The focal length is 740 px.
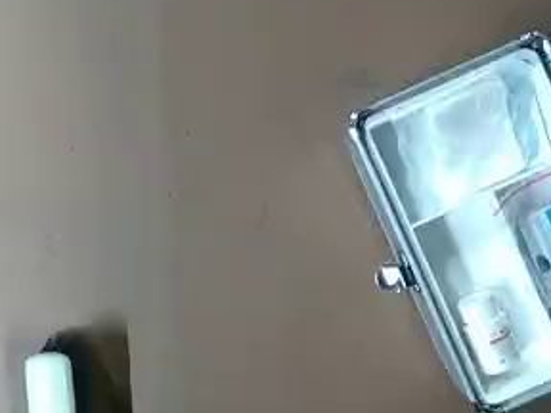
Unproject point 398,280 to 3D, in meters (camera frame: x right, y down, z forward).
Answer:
(0.096, 0.057, 0.571)

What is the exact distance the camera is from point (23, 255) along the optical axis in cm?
67.2

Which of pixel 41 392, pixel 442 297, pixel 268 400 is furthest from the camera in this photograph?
pixel 268 400

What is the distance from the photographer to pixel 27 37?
2.193ft

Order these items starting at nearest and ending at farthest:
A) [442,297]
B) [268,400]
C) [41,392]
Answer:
[442,297], [41,392], [268,400]

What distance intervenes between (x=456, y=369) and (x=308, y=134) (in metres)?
0.239

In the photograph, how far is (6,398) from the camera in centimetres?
67.4

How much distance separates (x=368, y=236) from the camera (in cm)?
65.6

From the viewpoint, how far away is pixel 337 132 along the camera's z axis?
656 mm

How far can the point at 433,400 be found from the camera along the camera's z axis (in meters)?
0.656

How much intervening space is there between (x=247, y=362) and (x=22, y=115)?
29.8 cm

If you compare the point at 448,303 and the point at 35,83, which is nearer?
the point at 448,303

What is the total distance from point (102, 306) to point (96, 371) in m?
0.059

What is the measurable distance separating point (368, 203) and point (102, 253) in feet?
0.791

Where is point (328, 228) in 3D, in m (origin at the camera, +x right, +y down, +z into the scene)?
(0.047, 0.020, 0.658)

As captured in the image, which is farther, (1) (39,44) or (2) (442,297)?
(1) (39,44)

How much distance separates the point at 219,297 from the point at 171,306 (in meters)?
0.044

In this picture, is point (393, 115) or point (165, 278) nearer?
point (393, 115)

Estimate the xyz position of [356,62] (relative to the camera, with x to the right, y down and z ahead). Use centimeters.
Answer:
(7.2, -12.8, 65.5)

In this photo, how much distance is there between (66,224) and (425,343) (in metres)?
0.338

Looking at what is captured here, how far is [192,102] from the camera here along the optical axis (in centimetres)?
66.2

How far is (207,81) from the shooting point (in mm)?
661

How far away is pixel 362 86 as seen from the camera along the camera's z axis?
0.655m
